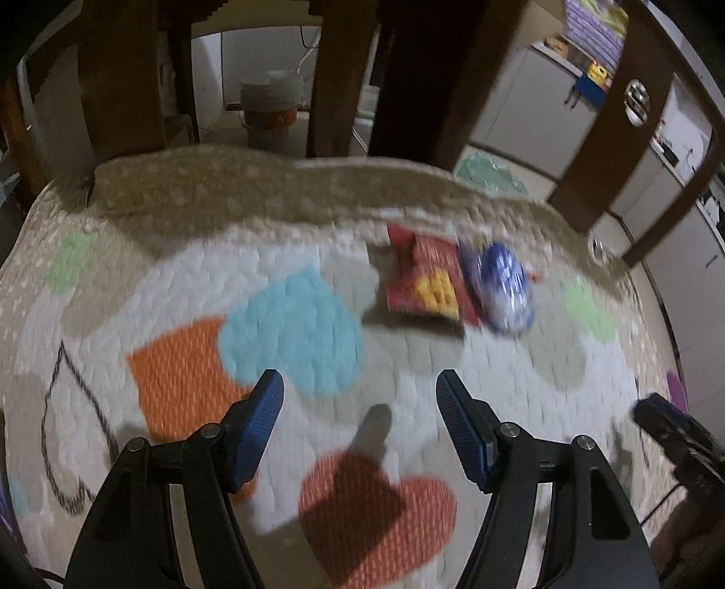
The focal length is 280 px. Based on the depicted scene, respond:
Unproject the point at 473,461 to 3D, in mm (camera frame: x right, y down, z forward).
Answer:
(34, 49, 69)

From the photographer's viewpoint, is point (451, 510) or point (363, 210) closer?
point (451, 510)

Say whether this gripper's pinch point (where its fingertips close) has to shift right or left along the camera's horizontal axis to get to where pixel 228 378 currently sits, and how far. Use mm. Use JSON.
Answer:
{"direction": "left", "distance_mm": 76}

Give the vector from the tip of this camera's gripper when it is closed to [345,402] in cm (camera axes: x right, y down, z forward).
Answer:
(-0.8, 2.3, 1.9)

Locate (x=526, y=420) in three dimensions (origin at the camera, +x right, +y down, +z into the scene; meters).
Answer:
(0.121, 0.087, 0.162)

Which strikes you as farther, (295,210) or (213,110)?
(213,110)

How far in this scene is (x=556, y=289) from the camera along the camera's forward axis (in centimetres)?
24.5

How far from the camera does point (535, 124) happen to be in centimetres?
112.1

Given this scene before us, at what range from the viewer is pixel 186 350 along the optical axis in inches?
5.82

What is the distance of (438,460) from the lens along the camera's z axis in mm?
139

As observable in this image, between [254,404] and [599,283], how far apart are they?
0.414 meters

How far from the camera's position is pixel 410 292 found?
16.8 cm

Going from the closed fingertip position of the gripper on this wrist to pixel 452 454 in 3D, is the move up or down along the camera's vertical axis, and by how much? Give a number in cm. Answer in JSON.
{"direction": "down", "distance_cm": 5.8}

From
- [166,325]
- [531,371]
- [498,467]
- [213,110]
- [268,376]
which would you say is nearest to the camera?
[498,467]

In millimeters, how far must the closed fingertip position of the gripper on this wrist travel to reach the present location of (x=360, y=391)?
30

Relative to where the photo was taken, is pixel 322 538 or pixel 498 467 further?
pixel 322 538

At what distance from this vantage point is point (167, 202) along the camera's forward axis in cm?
19.2

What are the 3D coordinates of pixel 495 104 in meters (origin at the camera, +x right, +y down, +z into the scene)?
(0.720, -1.037, 1.079)

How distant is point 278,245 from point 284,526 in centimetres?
18.9

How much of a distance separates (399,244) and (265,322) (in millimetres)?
106

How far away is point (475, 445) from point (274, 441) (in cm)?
10.6

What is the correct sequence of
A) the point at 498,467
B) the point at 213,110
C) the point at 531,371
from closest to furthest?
the point at 498,467 < the point at 531,371 < the point at 213,110

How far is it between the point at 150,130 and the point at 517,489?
0.957 feet

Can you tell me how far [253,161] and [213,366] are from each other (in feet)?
0.470

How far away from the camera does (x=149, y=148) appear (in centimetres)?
15.7

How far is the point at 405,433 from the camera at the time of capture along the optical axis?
5.71 inches

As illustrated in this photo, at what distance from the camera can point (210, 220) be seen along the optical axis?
202 mm
